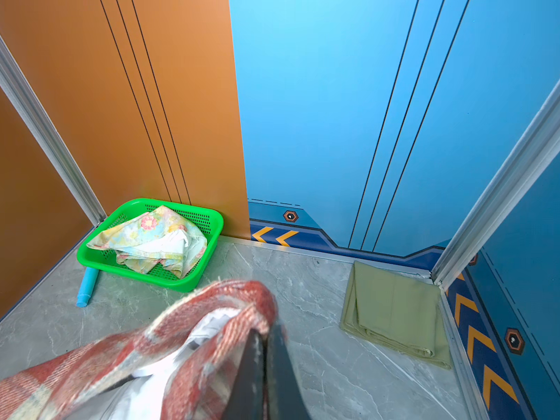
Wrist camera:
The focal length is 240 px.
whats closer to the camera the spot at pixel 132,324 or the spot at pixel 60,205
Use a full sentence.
Between the spot at pixel 132,324 and the spot at pixel 60,205, the lens is nearest to the spot at pixel 132,324.

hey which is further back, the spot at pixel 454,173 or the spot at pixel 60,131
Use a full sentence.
Measured from the camera, the farther of the spot at pixel 454,173 and the spot at pixel 60,131 is the spot at pixel 60,131.

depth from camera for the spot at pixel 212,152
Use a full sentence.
The distance from the camera to the spot at pixel 212,152 is 63.2 centimeters.

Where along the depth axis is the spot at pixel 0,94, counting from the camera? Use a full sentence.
The distance from the camera to the spot at pixel 0,94 is 55.3 centimeters.

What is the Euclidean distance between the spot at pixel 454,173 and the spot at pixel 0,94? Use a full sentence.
The distance of the spot at pixel 454,173 from the spot at pixel 0,94 is about 113.2 centimeters.

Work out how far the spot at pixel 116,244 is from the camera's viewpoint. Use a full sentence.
The photo places the spot at pixel 116,244 at a depth of 67.8 centimeters.

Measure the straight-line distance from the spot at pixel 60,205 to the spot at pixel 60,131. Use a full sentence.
The 3D distance between the spot at pixel 60,205 and the spot at pixel 60,131 comes to 23.1 centimeters.

